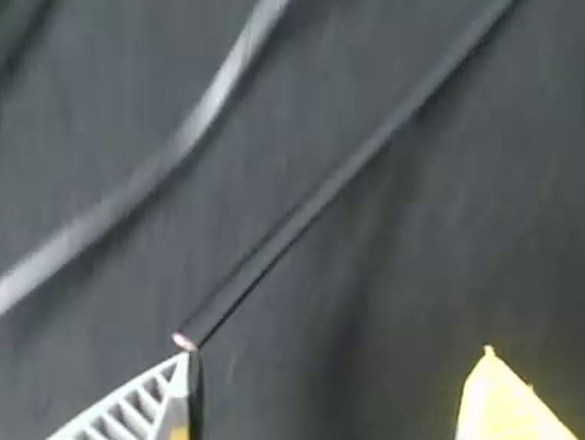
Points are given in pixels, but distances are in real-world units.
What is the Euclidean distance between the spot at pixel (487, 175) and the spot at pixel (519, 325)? That's roughly 3.3 centimeters.
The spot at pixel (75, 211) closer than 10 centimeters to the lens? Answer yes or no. No.
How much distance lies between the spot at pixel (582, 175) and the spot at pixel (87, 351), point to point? 11.7 centimeters
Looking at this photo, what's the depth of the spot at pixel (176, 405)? I'd say 10.5 centimeters.
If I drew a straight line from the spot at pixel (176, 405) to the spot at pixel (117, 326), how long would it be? It's about 6.0 centimeters.
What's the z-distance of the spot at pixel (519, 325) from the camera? The camera is 14.7 centimeters from the spot at pixel (519, 325).
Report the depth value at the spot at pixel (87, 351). I'd estimate 15.9 centimeters.
